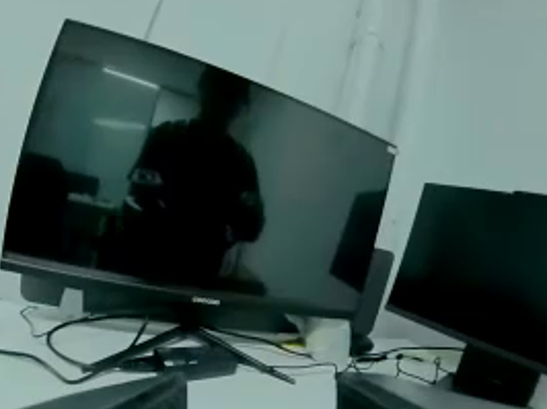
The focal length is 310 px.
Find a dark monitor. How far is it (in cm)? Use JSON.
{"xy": [169, 179], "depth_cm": 43.2}
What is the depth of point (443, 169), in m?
0.933
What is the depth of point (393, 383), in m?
0.077
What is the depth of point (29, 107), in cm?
50.4
